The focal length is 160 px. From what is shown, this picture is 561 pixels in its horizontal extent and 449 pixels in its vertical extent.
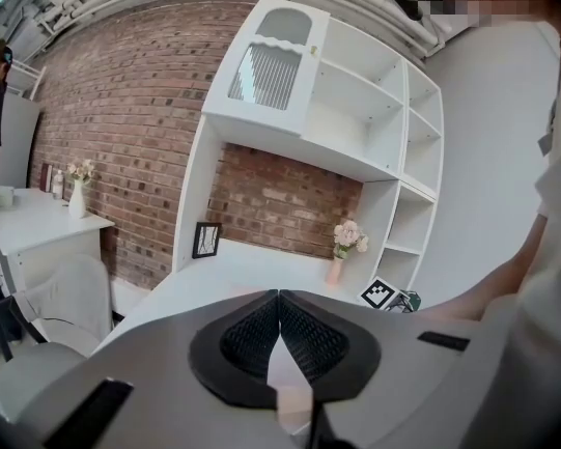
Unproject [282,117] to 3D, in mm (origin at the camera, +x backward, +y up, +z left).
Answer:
(-385, 301, -6)

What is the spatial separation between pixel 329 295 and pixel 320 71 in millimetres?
868

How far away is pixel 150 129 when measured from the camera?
591 mm

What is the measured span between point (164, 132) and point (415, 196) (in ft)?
4.07

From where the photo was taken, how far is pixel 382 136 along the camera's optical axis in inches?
22.33

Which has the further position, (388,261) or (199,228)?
(388,261)

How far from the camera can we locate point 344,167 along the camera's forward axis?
575 mm

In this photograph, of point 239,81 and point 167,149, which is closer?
point 239,81

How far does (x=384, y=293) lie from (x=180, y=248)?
56.4 centimetres

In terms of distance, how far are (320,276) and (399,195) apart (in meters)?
0.56

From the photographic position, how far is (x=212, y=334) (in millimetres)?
57

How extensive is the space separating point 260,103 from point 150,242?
851 mm

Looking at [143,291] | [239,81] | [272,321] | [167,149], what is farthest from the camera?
[143,291]

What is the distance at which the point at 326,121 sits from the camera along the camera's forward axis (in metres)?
0.64

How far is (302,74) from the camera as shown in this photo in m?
0.36

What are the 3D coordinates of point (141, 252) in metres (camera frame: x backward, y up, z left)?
(-0.705, -0.169, 0.776)

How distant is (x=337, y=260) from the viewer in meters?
0.68

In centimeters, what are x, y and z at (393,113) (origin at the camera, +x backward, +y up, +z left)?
(-49.4, 47.3, -49.2)

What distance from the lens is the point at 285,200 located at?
761 millimetres

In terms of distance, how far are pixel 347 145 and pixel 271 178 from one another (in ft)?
1.35

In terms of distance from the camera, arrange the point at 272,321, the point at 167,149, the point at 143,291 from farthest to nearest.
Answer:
the point at 143,291 → the point at 167,149 → the point at 272,321

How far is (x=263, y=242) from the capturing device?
789 mm

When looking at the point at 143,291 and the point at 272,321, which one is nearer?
the point at 272,321
